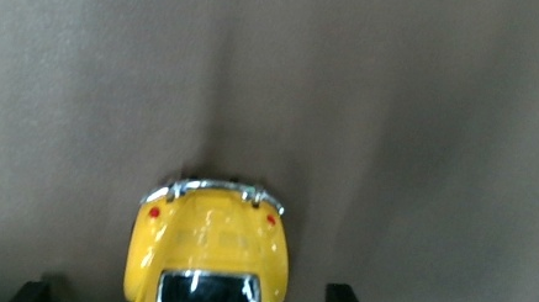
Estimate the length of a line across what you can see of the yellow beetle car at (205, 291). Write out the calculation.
Real size: about 4.4 cm
Edges: (123, 290), (285, 293)
Size in the image = sqrt((285 - 123)^2 + (293 - 290)^2) = 162 px
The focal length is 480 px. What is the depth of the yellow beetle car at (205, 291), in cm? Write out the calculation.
Distance from the camera = focal length * real size / size in the image = 480 * 4.4 / 162 = 13.0 cm
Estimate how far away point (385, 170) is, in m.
0.149
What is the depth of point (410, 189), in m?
0.151
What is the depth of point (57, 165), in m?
0.142
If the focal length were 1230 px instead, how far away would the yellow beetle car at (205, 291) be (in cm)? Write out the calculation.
Distance from the camera = focal length * real size / size in the image = 1230 * 4.4 / 162 = 33.4 cm
